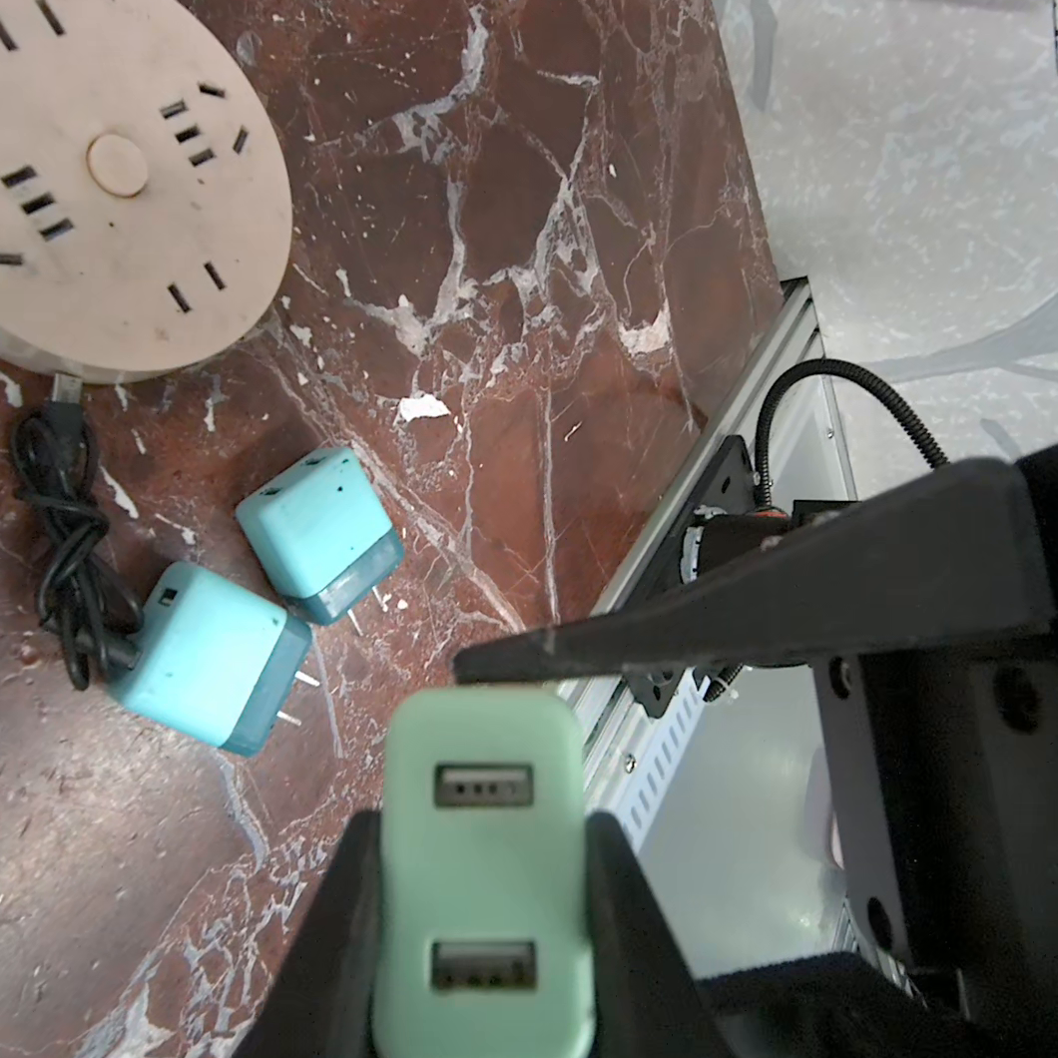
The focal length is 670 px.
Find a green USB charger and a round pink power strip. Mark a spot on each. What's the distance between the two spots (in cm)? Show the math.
Green USB charger: pixel (486, 985), depth: about 7.7 cm
Round pink power strip: pixel (60, 141), depth: about 16.8 cm
Gap across the image: about 17.1 cm
Depth gap = 16.8 - 7.7 = 9.1 cm
Straight-line distance = sqrt(gap across the image^2 + depth gap^2) = sqrt(17.1^2 + 9.1^2) = 19.4 cm
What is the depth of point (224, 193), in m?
0.197
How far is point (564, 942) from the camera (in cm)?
7.8
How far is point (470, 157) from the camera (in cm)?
31.2
